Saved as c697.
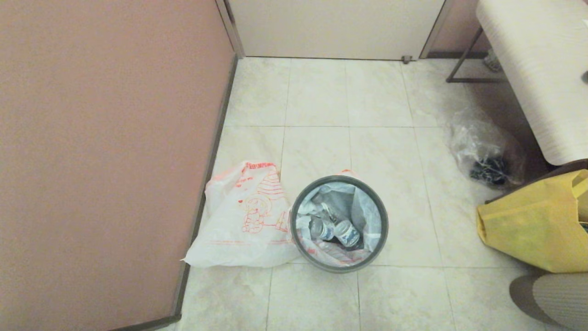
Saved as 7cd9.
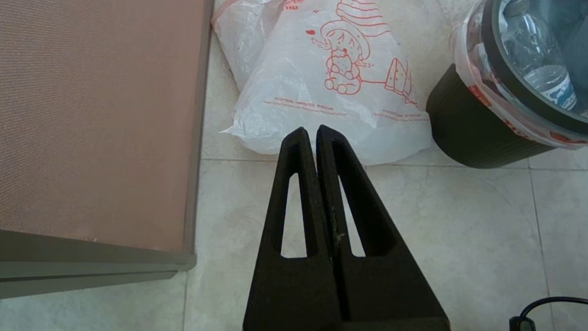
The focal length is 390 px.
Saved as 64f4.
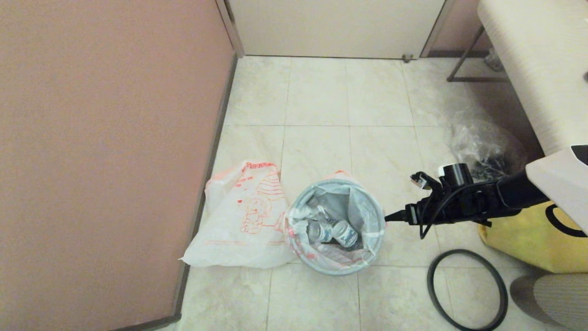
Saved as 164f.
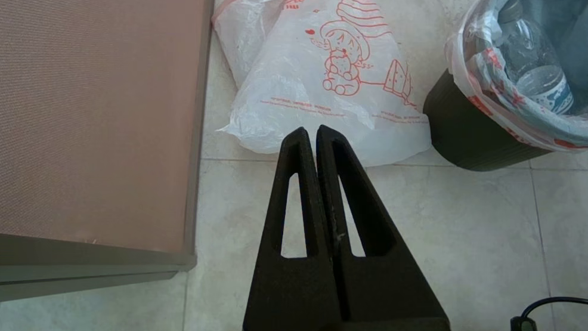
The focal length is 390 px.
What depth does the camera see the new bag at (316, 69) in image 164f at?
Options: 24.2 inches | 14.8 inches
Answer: 24.2 inches
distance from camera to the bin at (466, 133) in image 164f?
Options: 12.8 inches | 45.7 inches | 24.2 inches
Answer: 24.2 inches
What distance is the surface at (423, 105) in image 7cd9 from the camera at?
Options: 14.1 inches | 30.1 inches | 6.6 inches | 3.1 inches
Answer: 30.1 inches
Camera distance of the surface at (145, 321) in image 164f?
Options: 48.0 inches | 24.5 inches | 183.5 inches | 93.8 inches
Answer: 24.5 inches
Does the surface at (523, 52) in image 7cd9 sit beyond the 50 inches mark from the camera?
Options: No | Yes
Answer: No
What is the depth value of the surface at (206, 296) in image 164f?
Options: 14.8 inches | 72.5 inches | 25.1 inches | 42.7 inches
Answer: 25.1 inches
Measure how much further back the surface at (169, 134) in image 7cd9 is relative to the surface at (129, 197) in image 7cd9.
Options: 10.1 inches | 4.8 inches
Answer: 4.8 inches
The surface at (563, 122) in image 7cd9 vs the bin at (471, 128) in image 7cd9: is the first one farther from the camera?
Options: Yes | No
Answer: No
